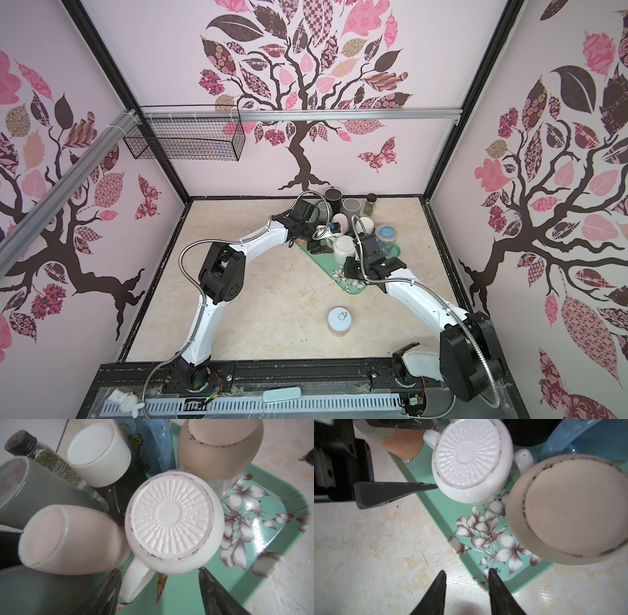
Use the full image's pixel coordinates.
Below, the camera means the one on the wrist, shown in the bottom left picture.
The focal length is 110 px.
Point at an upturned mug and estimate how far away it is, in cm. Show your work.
Location: (171, 520)
Edge pixels: (126, 534), (220, 542)
Size in the image = sqrt((220 - 126)**2 + (542 - 534)**2) = 94 px
Physical size ~ 7.6 cm
Depth = focal length * physical size / size in the image = 110 * 7.6 / 94 = 8.9 cm
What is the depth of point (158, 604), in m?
0.152
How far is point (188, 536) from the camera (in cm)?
8.2
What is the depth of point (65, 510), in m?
0.103
